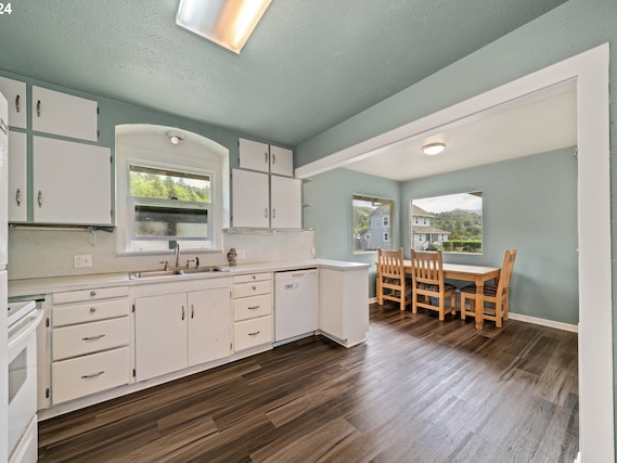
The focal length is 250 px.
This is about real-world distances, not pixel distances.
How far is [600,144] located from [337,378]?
232 cm

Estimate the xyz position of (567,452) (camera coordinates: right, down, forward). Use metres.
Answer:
(1.53, 1.30, 1.46)

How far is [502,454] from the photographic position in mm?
1447

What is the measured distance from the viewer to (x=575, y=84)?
1.33 m

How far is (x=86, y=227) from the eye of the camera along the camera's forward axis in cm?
224

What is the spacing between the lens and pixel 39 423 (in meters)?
1.70

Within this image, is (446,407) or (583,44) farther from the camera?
(446,407)

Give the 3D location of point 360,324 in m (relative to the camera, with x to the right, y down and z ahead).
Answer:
(0.62, 1.10, 2.92)

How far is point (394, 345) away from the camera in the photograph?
9.34ft

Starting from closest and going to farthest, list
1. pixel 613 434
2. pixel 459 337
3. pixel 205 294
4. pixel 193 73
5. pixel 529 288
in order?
pixel 613 434
pixel 193 73
pixel 205 294
pixel 459 337
pixel 529 288

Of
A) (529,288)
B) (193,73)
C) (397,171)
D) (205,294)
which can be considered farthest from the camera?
(397,171)

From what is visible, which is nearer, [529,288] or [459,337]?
[459,337]

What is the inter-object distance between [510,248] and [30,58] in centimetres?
570

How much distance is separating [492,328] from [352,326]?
6.87 feet

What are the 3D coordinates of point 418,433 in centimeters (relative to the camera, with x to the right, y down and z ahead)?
(71, 131, 160)

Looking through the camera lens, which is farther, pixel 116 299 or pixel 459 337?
pixel 459 337

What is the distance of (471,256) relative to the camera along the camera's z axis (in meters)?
4.32

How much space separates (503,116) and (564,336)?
2.79 metres

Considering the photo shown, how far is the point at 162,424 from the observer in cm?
169

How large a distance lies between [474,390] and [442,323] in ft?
5.28

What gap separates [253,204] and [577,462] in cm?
319

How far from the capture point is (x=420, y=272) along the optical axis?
397cm

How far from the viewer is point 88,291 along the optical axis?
184 centimetres
